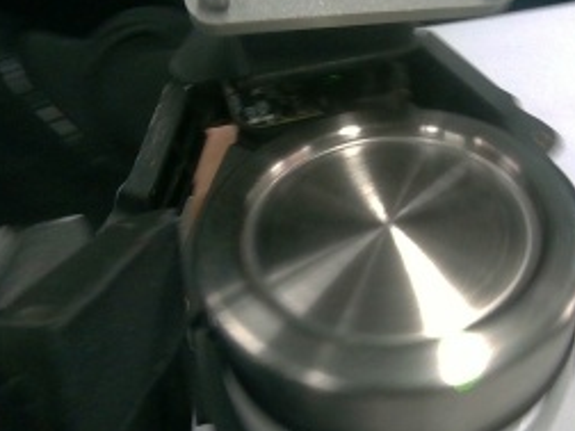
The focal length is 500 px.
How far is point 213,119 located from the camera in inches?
5.81

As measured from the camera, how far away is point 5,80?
13.22 inches

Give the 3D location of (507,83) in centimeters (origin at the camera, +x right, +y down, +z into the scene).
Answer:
(18.0, -10.8, 38.1)

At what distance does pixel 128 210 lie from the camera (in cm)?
13.0

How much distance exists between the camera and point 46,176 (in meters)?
0.362

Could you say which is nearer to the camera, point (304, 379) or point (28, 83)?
point (304, 379)

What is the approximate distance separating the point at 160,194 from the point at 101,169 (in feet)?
0.800

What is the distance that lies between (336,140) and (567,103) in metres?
0.320

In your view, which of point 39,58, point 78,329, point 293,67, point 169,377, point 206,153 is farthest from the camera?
point 39,58

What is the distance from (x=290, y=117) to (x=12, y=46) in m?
0.277

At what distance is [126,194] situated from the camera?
130 millimetres

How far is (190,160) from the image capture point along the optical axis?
145 millimetres

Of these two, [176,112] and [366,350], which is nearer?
[366,350]

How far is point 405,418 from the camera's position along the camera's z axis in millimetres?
77

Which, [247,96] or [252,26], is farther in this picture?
[247,96]

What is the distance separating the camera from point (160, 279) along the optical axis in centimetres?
8.0

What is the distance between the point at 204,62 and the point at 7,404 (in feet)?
0.333

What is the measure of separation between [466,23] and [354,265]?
0.446 meters

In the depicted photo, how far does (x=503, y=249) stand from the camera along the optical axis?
0.284 feet

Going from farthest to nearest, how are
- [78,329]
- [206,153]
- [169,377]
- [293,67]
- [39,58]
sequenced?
[39,58] → [206,153] → [293,67] → [169,377] → [78,329]

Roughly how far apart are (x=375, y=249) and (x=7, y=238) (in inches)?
14.13

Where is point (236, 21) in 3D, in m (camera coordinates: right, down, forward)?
(-0.009, -0.034, 0.088)

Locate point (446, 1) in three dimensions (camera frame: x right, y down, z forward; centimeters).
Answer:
(2.9, -4.0, 8.8)
